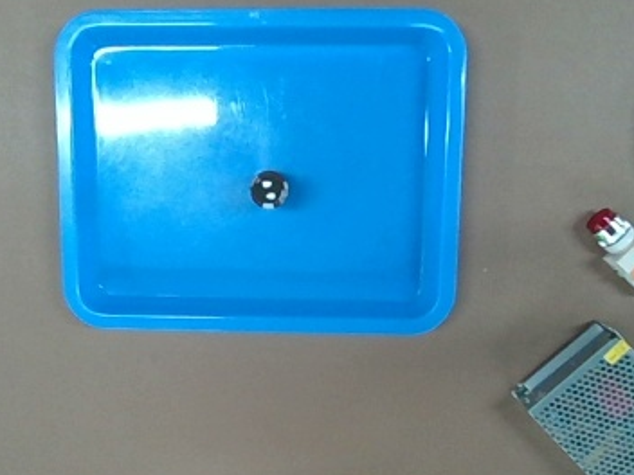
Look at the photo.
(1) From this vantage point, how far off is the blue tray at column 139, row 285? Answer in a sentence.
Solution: I'd estimate 61.2 cm.
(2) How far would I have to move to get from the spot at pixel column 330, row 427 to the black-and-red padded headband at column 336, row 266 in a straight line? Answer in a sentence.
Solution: The camera can't see the black-and-red padded headband from here.
